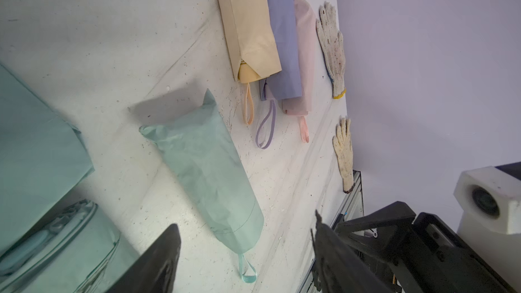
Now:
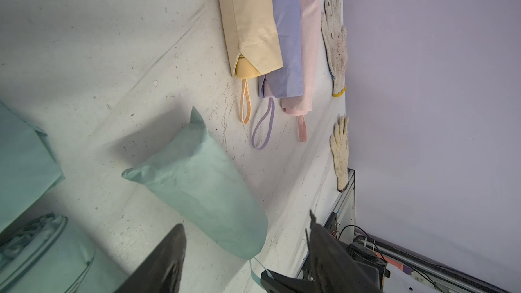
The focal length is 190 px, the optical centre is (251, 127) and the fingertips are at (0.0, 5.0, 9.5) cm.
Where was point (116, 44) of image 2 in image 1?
[135, 55]
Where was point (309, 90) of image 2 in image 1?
[308, 92]
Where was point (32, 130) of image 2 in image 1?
[70, 128]
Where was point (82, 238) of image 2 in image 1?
[109, 223]
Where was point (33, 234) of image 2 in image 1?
[71, 215]
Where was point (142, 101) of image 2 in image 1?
[156, 104]
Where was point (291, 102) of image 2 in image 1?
[291, 103]
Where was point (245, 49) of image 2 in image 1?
[245, 55]
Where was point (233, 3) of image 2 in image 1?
[234, 16]
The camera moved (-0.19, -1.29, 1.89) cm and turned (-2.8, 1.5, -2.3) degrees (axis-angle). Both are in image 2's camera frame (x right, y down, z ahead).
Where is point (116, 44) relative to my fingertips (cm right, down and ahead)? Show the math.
In image 1: (135, 55)
Lens distortion: small
With the camera's turn undone = (135, 55) rotated by (2.8, -1.5, 2.3) degrees = (129, 38)
Disparity in x = 129 − 116 = 13 px
Pixels from centre = 129 − 251 = -122 px
Depth = (focal length × move right − pixels from centre × move ahead) / disparity = (190 × (-0.19) − (-122) × 1.89) / 13 = (-36.1 − (-230.58)) / 13 = 194.48 / 13 = 15.0 cm
Right of the camera ≈ -10.7 cm
Down from the camera ≈ -6.2 cm
Offset = (right, down, depth) − fingertips = (-10.7, -6.2, 15.0) − (0.0, 5.0, 9.5) = (-10.7, -11.2, 5.5) cm
Between the fingers? no
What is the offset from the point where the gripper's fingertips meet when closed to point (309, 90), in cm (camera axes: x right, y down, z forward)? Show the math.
In image 1: (308, 92)
Lens distortion: small
With the camera's turn undone = (308, 92) rotated by (2.8, -1.5, 2.3) degrees = (305, 85)
Disparity in y = 85 − 90 = -5 px, too small to triangulate
Depth by eye ≈ 31.0 cm
Right of the camera ≈ 9.5 cm
Down from the camera ≈ -5.7 cm
Offset = (right, down, depth) − fingertips = (9.5, -5.7, 31.0) − (0.0, 5.0, 9.5) = (9.5, -10.7, 21.5) cm
Between the fingers? no
